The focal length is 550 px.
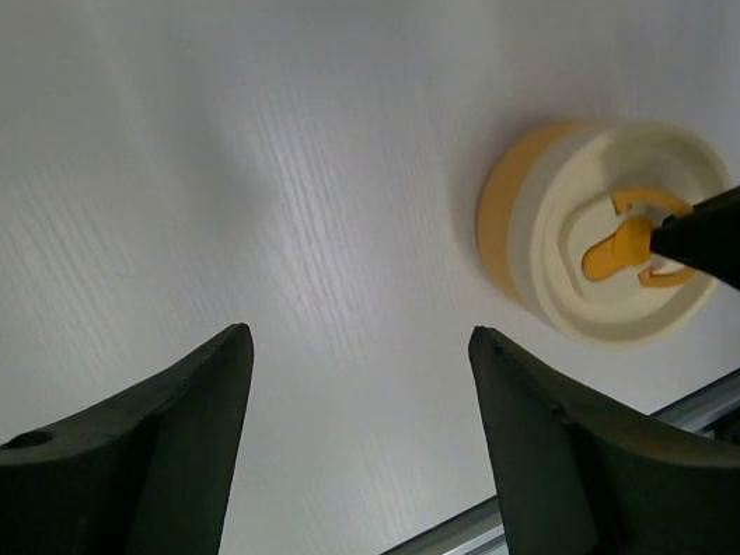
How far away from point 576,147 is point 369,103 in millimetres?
103

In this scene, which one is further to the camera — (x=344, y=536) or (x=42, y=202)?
(x=344, y=536)

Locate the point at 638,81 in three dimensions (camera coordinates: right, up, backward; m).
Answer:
(0.161, 0.117, -0.323)

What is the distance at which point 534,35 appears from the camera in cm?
29.3

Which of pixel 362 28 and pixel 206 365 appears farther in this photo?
pixel 362 28

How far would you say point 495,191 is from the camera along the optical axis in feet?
0.947

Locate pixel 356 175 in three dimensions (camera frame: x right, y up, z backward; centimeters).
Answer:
(-0.7, 5.3, -28.2)

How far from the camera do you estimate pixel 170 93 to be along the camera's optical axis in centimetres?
24.3

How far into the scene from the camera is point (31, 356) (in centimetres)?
25.4

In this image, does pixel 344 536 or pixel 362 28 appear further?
pixel 344 536

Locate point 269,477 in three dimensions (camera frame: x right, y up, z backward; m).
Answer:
(-0.057, -0.115, -0.314)

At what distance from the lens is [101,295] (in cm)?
25.7

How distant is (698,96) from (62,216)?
1.213 feet

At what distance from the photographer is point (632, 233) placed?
0.261 meters

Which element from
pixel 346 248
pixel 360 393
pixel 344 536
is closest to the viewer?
pixel 346 248

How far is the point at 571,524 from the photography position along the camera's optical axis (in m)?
0.081

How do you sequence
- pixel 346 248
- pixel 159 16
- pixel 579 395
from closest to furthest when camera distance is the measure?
pixel 579 395
pixel 159 16
pixel 346 248

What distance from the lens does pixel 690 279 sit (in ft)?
0.849

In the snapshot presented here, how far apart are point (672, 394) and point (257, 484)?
31.0 cm

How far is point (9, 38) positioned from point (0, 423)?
0.173 metres

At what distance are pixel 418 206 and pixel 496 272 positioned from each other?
0.056 metres

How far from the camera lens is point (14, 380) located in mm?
255

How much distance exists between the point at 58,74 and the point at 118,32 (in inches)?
1.20
